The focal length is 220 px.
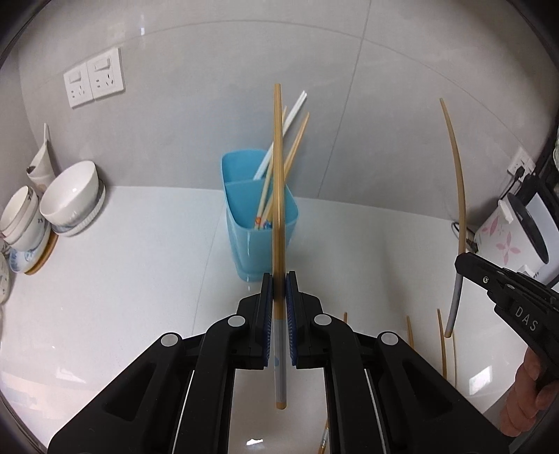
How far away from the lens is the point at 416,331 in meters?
0.294

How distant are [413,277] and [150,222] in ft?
1.789

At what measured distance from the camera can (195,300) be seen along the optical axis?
0.991ft

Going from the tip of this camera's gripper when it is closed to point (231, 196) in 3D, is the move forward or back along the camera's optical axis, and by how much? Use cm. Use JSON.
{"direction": "forward", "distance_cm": 16.7}

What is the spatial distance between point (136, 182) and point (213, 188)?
202 millimetres

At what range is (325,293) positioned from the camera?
0.334 metres

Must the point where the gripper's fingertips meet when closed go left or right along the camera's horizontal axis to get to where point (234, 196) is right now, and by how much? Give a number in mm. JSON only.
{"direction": "left", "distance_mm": 60}

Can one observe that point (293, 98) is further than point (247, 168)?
No

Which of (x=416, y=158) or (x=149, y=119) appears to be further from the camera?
(x=416, y=158)

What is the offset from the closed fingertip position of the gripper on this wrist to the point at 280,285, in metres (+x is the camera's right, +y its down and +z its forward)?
(0.002, -0.002, -0.008)

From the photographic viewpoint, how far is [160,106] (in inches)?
11.36

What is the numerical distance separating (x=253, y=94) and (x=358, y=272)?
350 millimetres

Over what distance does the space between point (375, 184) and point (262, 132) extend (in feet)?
0.840

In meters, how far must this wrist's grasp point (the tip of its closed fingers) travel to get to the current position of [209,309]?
0.213

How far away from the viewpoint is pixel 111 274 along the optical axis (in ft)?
0.984

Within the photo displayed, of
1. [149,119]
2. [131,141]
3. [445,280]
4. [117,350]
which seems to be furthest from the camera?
[445,280]

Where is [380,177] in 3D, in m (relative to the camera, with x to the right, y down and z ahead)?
(0.216, -0.109, 0.401)

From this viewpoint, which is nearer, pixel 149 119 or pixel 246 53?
pixel 246 53

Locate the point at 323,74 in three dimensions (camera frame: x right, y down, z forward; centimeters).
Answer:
(6.9, -23.3, 25.4)

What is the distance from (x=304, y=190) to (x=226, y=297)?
0.866 ft

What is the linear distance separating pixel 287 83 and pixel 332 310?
14.16 inches

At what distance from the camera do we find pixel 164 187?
0.440 meters

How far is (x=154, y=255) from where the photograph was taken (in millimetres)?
339

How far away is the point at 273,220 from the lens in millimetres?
129

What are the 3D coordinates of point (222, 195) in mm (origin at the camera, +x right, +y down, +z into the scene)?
(-117, -72, 443)

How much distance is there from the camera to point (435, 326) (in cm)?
29.9

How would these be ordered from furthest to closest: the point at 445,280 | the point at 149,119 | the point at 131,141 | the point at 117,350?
the point at 445,280
the point at 131,141
the point at 149,119
the point at 117,350
